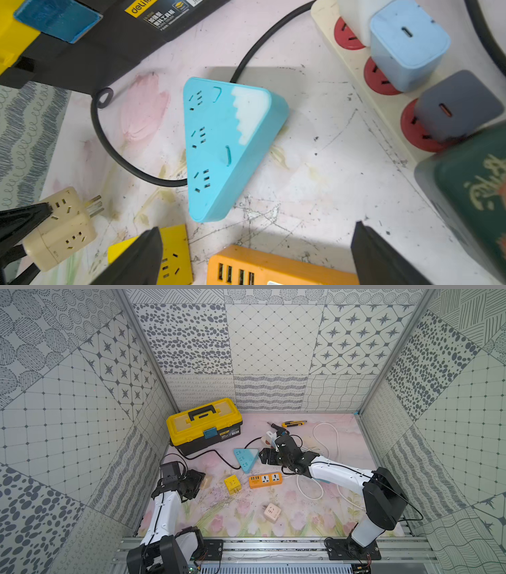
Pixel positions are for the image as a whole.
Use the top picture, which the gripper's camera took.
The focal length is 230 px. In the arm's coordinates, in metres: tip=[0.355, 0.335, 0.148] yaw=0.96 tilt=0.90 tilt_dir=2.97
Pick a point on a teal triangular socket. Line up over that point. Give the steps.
Teal triangular socket: pixel (224, 144)
Where the gripper would land: (322, 216)
Offset right in the image ≈ -0.075 m
Offset up in the image ≈ 0.058 m
Image right, in the arm's axes = (cos(yaw), sin(yaw)) = (cos(0.96), sin(0.96)) = (0.574, 0.819)
Image up, in the arm's axes = (-sin(yaw), cos(yaw)) = (-0.819, 0.574)
Move = offset right * image right + offset up * image up = -0.075 * (0.574, 0.819) + 0.058 * (-0.819, 0.574) = (-0.091, -0.028) m
Target = tip + move = (0.355, 0.335) + (-0.091, -0.028) = (0.264, 0.307) m
Length of the move = sqrt((-0.091)^2 + (-0.028)^2) = 0.095 m
Lined up to begin with (within 0.02 m)? 0.095 >= 0.02, so no
